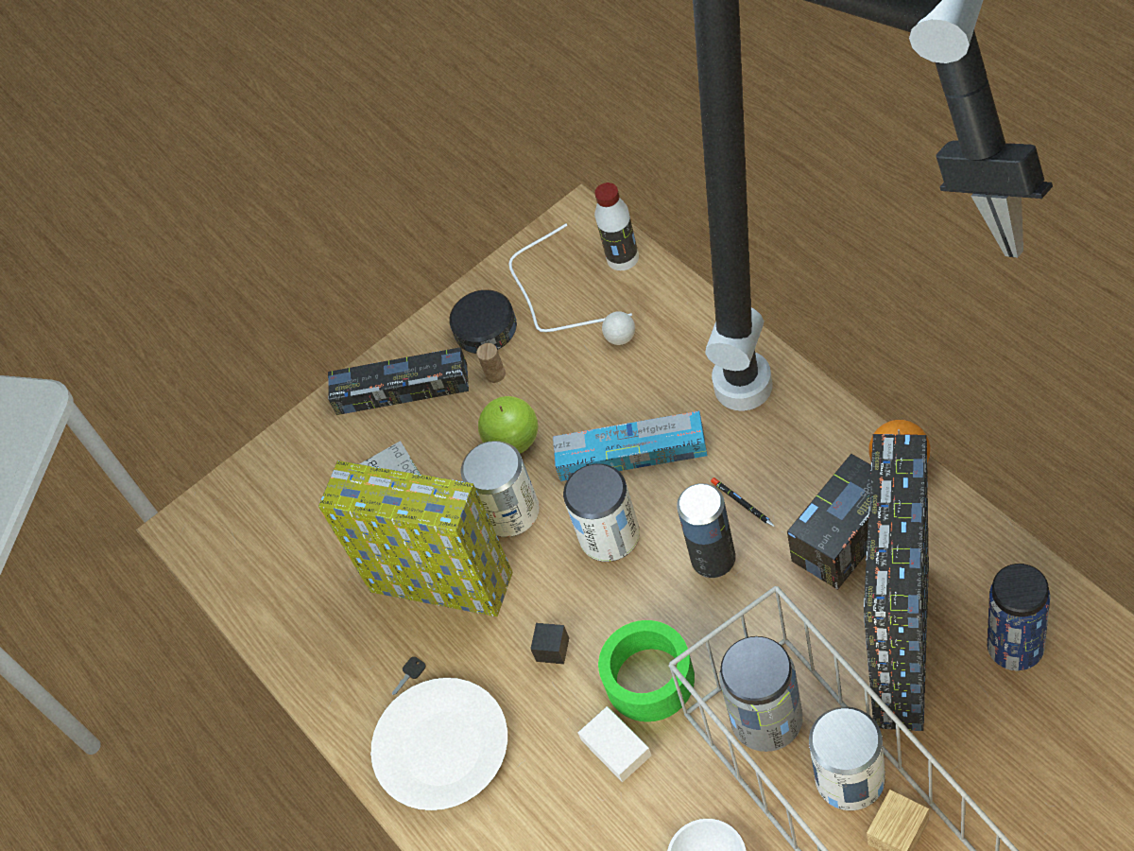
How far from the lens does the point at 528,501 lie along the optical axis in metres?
2.014

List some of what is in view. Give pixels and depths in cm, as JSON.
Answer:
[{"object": "block", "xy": [549, 643], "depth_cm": 192.2}]

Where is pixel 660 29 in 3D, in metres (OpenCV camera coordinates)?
(0.187, -0.796, 3.392)

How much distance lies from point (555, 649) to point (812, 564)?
30.8cm

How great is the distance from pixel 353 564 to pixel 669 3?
1.829 m

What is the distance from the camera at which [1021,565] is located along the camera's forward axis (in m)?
1.746

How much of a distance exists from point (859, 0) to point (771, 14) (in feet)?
6.194

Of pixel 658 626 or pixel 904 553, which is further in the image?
pixel 658 626

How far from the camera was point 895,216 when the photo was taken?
3.025 meters

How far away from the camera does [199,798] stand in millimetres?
2651

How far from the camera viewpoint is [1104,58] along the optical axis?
10.288 feet

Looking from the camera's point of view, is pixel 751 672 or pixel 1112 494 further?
pixel 1112 494

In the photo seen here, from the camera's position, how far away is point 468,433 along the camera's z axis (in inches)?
84.41

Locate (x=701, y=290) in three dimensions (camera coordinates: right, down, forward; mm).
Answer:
(176, -176, 2199)

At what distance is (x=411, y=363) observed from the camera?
217.4 cm

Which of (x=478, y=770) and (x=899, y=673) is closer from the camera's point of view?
(x=899, y=673)

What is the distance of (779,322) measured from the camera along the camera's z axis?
9.659ft

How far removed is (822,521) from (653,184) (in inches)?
54.99
